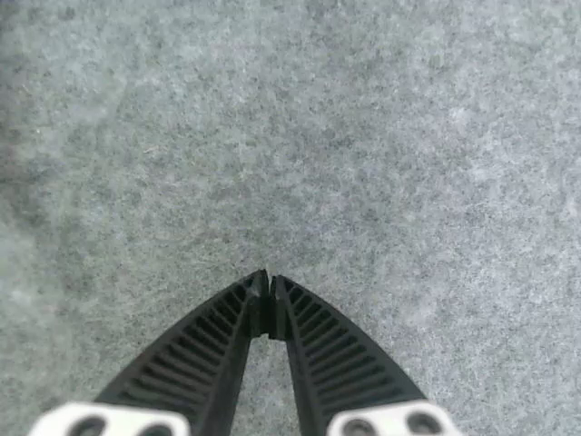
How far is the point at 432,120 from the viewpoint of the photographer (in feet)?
0.520

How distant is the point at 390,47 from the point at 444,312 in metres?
0.102

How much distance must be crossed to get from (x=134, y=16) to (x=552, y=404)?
0.698 feet

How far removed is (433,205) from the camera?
0.515 ft

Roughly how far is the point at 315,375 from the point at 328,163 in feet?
0.273

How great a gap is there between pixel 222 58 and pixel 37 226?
0.274ft

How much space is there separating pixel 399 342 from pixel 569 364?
7.3 centimetres

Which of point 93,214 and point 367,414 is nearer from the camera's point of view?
point 367,414

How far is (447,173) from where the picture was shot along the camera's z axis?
159 millimetres

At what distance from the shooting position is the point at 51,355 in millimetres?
132

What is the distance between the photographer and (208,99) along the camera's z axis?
14.5cm

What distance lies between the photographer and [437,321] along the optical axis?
0.155 metres

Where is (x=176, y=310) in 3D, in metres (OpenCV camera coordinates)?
(-0.037, 0.032, 0.139)

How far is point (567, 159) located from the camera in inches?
6.59

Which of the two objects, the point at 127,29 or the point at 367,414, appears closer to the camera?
the point at 367,414

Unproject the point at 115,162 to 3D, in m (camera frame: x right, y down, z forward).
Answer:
(-0.057, -0.017, 0.138)

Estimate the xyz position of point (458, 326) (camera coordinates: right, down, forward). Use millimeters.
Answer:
(65, 43, 156)

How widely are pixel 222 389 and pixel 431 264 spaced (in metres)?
0.098

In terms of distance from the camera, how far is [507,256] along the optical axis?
161mm

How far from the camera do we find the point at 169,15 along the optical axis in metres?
0.144

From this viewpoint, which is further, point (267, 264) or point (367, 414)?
point (267, 264)
